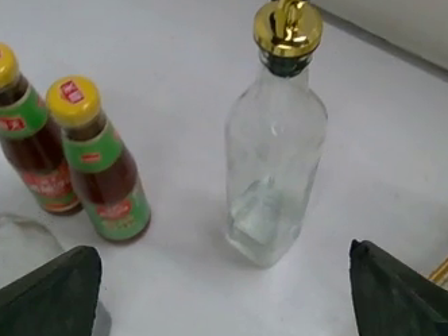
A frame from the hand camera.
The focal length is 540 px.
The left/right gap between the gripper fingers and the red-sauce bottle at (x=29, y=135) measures 6.0 inches left.
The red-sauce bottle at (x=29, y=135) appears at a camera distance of 15.4 inches.
